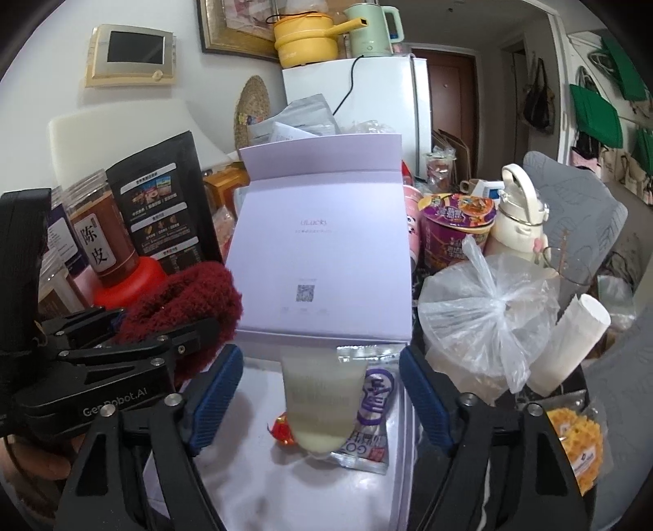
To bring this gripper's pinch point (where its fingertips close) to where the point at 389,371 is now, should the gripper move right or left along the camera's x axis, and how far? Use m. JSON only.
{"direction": "right", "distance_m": 0.059}

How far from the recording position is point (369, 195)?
0.30 meters

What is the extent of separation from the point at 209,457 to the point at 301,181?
359 mm

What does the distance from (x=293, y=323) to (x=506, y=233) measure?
326 mm

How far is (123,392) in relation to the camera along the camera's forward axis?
72 mm

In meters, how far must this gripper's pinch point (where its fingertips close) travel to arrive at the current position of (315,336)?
0.12

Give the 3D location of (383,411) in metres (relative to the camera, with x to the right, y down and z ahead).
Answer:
(0.053, 0.112, 0.188)

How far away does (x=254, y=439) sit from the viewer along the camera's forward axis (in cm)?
21.5

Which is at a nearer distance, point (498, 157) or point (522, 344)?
point (522, 344)

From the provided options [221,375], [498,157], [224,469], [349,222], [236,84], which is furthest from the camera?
[498,157]

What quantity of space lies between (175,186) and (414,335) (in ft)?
1.07

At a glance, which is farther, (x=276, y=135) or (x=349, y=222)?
(x=276, y=135)

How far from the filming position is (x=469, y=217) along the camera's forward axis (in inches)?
12.42

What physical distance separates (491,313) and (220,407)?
0.22 m

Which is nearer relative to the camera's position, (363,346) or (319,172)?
(363,346)

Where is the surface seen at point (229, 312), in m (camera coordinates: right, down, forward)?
(-0.062, 0.023, 0.162)

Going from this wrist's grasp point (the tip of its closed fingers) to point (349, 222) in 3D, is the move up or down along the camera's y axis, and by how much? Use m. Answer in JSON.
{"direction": "up", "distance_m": 0.103}

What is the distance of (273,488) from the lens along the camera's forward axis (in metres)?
0.17

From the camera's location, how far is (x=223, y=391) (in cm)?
9.1

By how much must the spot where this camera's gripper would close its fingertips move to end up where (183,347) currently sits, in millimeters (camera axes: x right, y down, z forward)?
(-78, 2, -6)

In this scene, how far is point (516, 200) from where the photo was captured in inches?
10.59

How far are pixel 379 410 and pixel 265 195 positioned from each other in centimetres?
29.9

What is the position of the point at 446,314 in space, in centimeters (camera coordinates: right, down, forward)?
(11.2, 3.2, 20.4)

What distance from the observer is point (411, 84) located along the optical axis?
60.9 cm

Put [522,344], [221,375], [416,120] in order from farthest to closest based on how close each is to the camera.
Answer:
1. [416,120]
2. [522,344]
3. [221,375]

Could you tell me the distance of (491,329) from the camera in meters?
0.18

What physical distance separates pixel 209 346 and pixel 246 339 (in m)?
0.13
